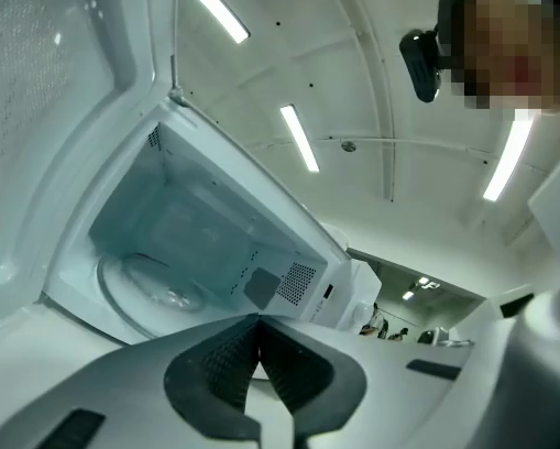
[request] Give the depth of the point at column 295, row 80 relative to the camera.
(a) 2.426 m (b) 1.147 m
[reply] a
[request] How far does the point at column 403, row 220 lie from the point of view of this shot?
(a) 2.990 m (b) 4.458 m
[reply] a
[request] What depth would a depth sensor at the camera report for the point at column 278, row 345?
(a) 0.139 m (b) 0.077 m (c) 0.043 m
[reply] b
